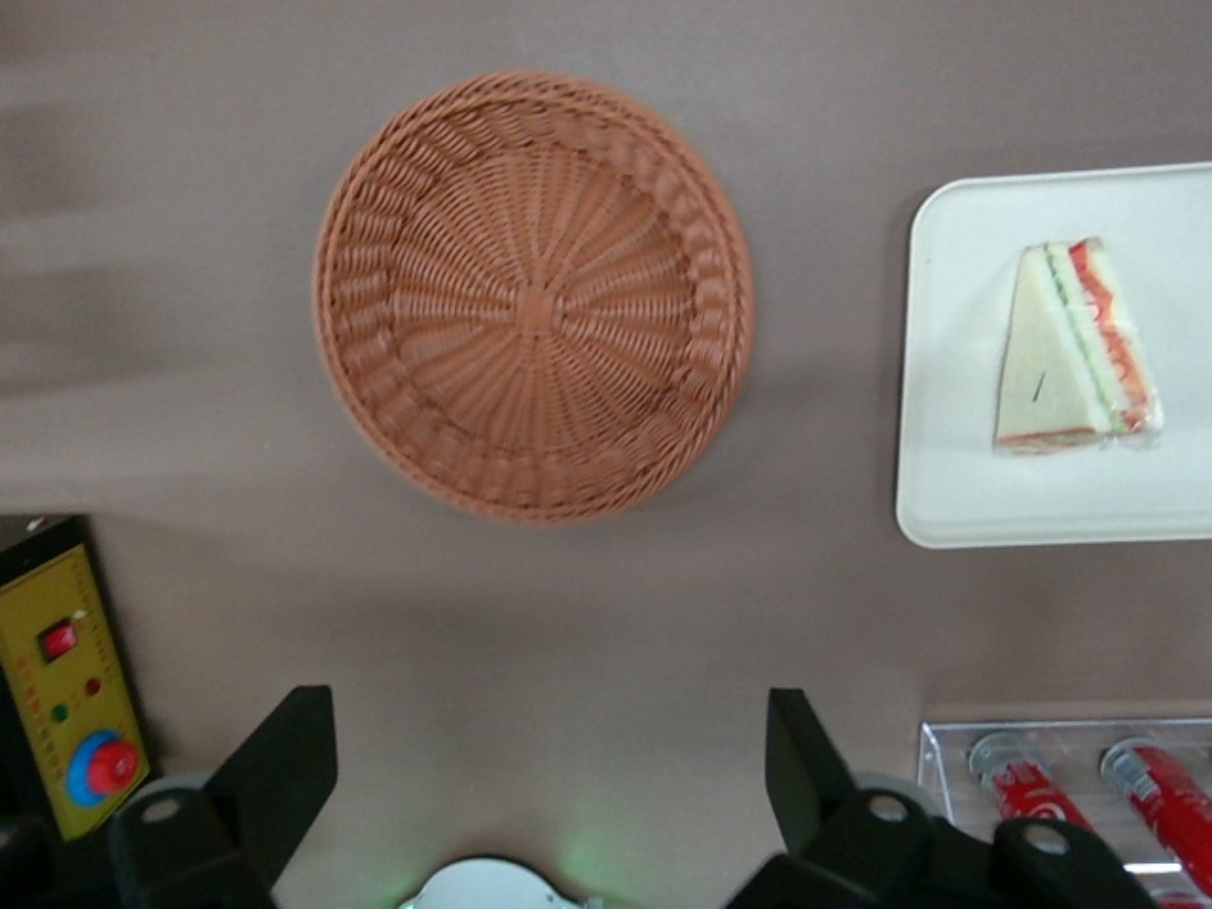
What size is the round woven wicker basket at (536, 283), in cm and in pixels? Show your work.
True span ≈ 29.0 cm
Edges: (534, 72), (534, 521)
Apparent span = 521 − 72 = 449 px
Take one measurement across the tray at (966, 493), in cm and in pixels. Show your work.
True span ≈ 26.6 cm
Edges: (1053, 175), (1053, 542)
Apparent span = 542 − 175 = 367 px
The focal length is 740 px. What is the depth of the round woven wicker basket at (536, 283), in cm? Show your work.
Distance = focal length × true span ÷ apparent span = 740 × 29.0 ÷ 449 = 47.8 cm
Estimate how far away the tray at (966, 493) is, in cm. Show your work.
Distance = focal length × true span ÷ apparent span = 740 × 26.6 ÷ 367 = 53.6 cm
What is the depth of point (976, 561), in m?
0.574
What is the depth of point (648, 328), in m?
0.519
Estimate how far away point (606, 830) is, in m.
0.677
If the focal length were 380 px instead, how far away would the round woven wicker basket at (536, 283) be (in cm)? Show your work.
Distance = focal length × true span ÷ apparent span = 380 × 29.0 ÷ 449 = 24.5 cm
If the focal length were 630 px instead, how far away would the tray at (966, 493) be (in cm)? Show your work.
Distance = focal length × true span ÷ apparent span = 630 × 26.6 ÷ 367 = 45.7 cm
